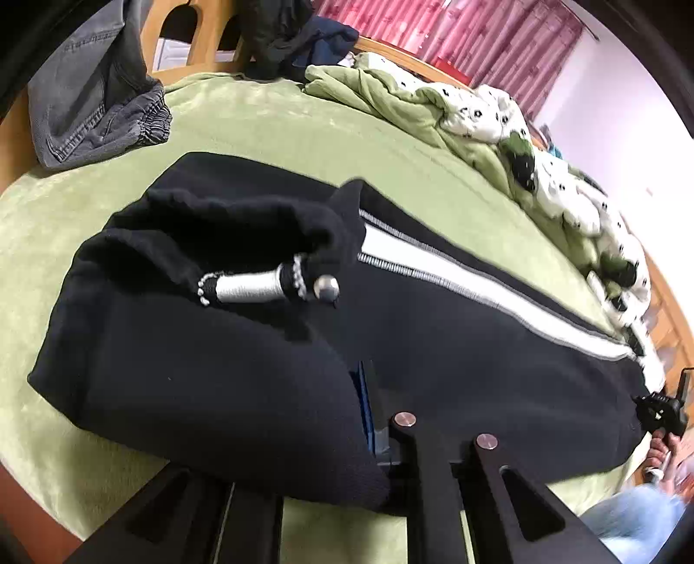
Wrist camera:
[request] Camera distance of the spot at x=356, y=119 in cm? Format: JSON
[reply] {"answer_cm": 53.8}
[request] Estimate the distance from the camera to the spot at x=225, y=152. [cm] Format: JSON
[reply] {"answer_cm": 25.1}
[request] which is nearer, the spot at x=203, y=343 or the spot at x=334, y=139
Format: JSON
[reply] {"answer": "spot at x=203, y=343"}
[request] Please estimate how far the spot at x=427, y=399 lies from the spot at x=225, y=152. [cm] Format: JSON
[reply] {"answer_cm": 31.1}
[request] Determine whether the spot at x=427, y=399 is located at a distance greater than 6 cm from the camera. Format: JSON
[reply] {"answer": true}
[request] Is it the spot at x=492, y=230 or the spot at x=148, y=328 that's closer to the camera? Format: JSON
[reply] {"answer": "spot at x=148, y=328"}
[request] Could you tell me how far apart the spot at x=148, y=328 and the spot at x=356, y=119 really are in cm? Format: JSON
[reply] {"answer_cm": 64.4}
